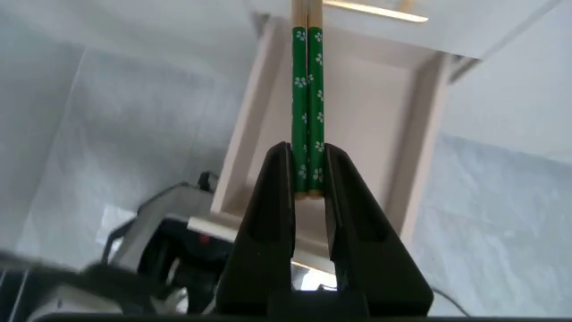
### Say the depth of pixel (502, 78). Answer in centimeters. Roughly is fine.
Around 53 cm.

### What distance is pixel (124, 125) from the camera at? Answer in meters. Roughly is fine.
Around 1.14 m.

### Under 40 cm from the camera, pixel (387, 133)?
Nope.

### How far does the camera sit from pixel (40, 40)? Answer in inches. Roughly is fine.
Around 39 in.

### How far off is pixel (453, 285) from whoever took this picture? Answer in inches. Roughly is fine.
Around 39 in.

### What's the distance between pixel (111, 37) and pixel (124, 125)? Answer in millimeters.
Around 402 mm.

